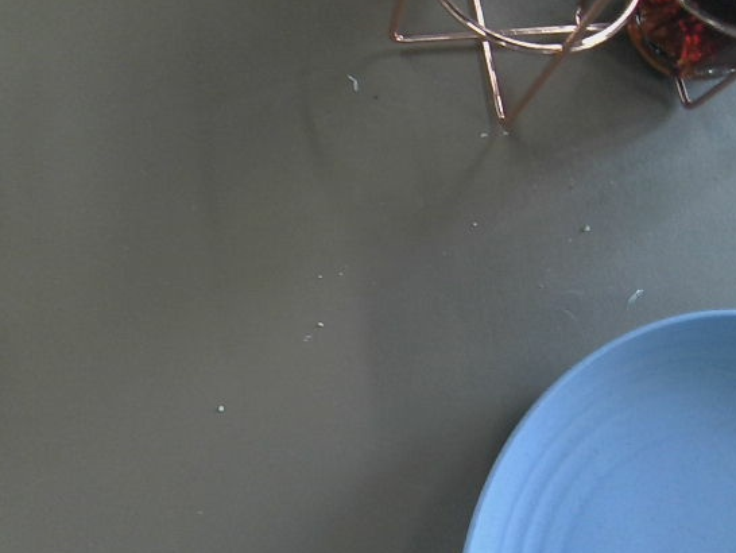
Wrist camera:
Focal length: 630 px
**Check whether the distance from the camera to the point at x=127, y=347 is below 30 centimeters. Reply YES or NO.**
YES.

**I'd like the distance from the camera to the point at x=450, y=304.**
The image puts the point at x=450, y=304 at a depth of 25.6 centimeters.

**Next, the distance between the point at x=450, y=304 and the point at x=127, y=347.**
Going straight from the point at x=450, y=304 to the point at x=127, y=347 covers 12.7 centimeters.

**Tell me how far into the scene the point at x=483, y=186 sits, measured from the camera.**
The point at x=483, y=186 lies at roughly 26.9 centimeters from the camera.

